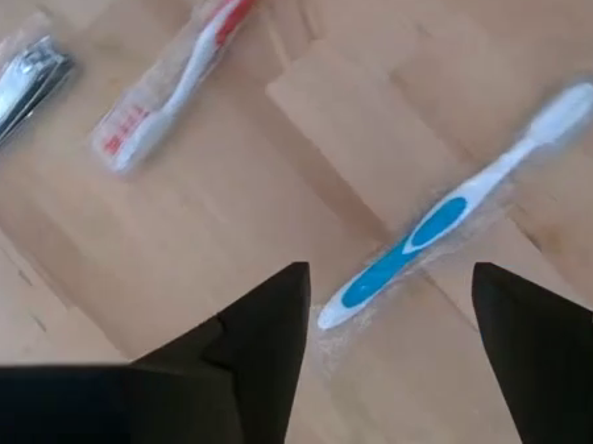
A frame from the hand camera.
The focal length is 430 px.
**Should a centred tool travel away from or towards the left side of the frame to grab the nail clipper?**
towards

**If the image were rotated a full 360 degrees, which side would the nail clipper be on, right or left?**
left

